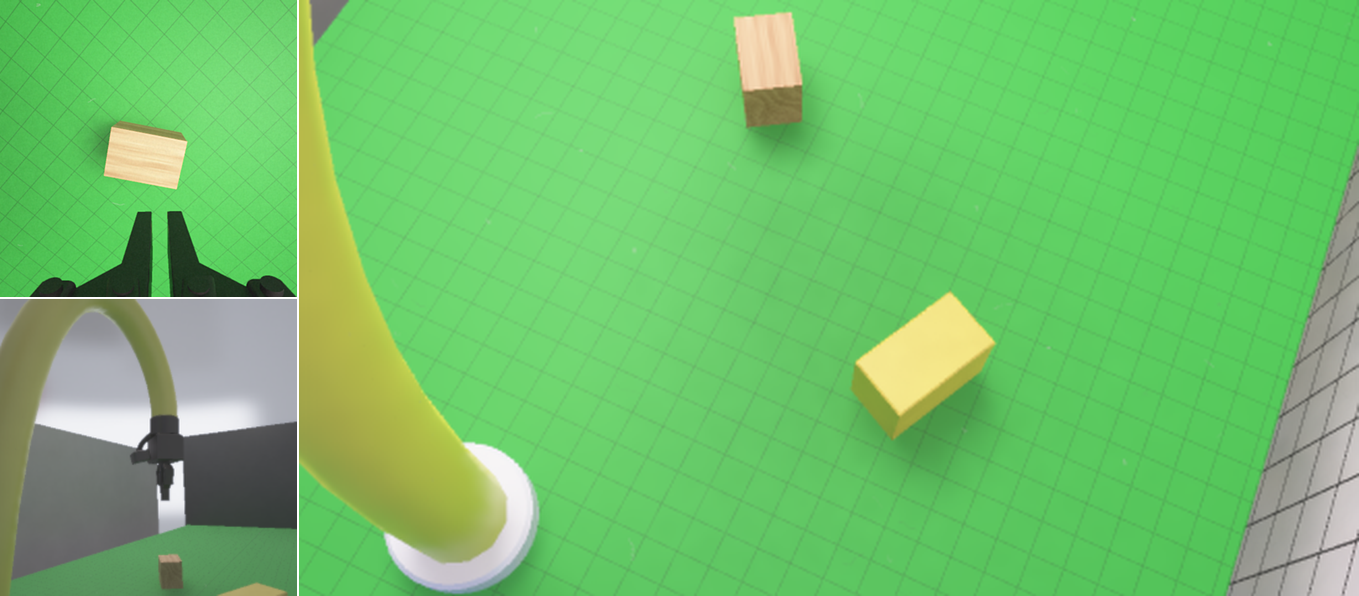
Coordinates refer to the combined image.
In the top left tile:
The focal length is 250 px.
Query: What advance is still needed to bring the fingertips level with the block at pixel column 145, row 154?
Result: Roughly 4 inches.
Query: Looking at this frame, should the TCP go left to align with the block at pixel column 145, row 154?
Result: Yes.
